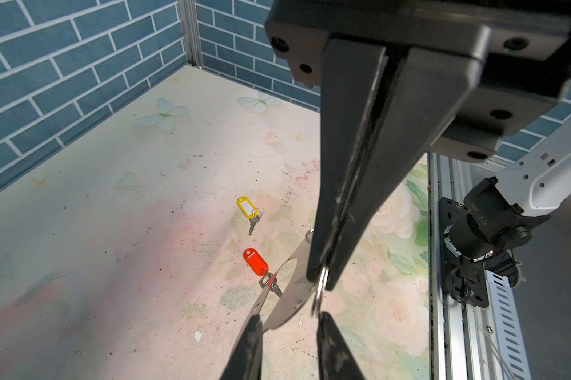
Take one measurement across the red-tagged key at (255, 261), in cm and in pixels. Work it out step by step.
Actual span ≈ 4.9 cm
Opposite edges: (245, 250), (266, 274)
Apparent span = √((266 - 245)² + (274 - 250)²) = 32 px
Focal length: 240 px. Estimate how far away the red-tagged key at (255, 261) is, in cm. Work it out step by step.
Distance = focal length · actual span / apparent span = 240 · 4.9 / 32 = 36.8 cm
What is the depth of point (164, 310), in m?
0.335
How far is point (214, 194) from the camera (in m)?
0.460
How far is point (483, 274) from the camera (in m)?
0.426
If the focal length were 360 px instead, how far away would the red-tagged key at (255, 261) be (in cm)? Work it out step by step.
Distance = focal length · actual span / apparent span = 360 · 4.9 / 32 = 55.1 cm
